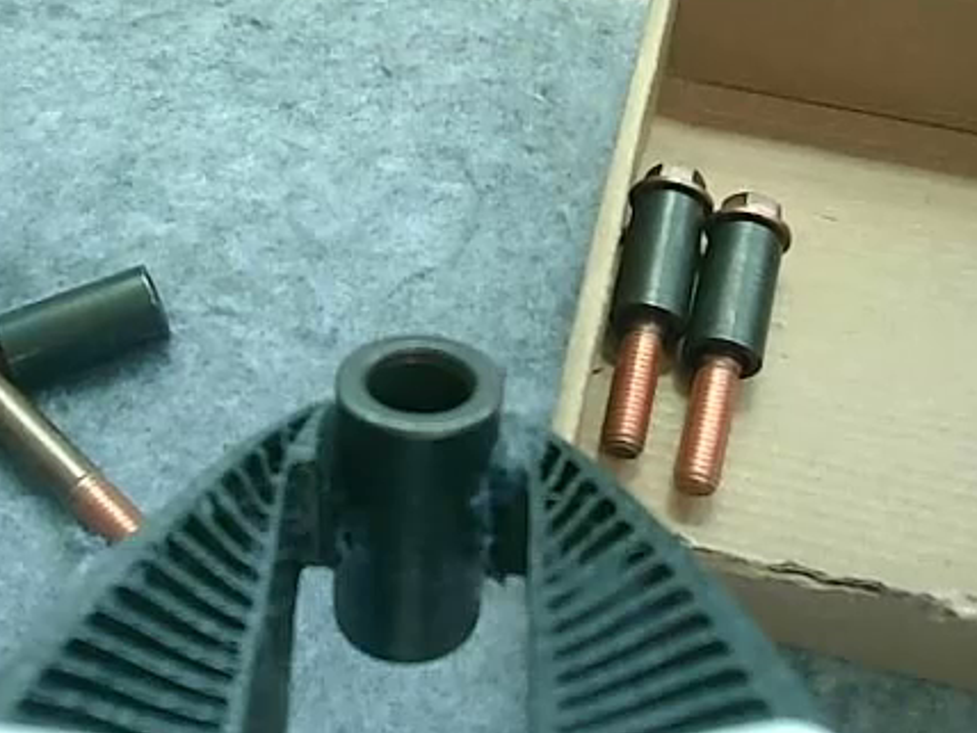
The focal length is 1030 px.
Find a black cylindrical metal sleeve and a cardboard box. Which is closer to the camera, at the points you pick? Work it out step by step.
Black cylindrical metal sleeve: pixel (380, 462), depth: about 10.9 cm
Cardboard box: pixel (941, 508), depth: about 22.5 cm
Depths: 10.9 < 22.5
Answer: black cylindrical metal sleeve
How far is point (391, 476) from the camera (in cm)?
11.0
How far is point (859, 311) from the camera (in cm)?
25.3
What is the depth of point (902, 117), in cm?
28.8
